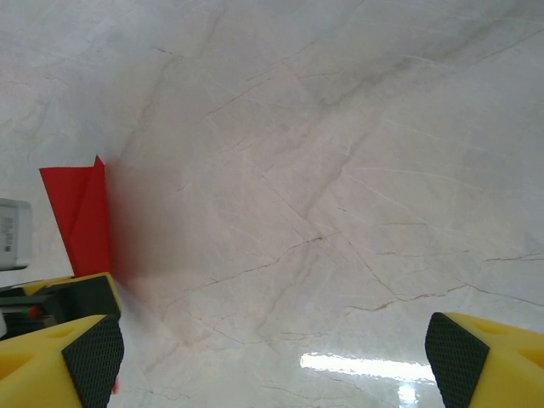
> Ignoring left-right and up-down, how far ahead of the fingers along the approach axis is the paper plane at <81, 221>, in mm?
roughly 181 millimeters
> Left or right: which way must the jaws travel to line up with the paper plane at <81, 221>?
left
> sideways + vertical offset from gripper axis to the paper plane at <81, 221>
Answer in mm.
left 163 millimeters and down 66 millimeters
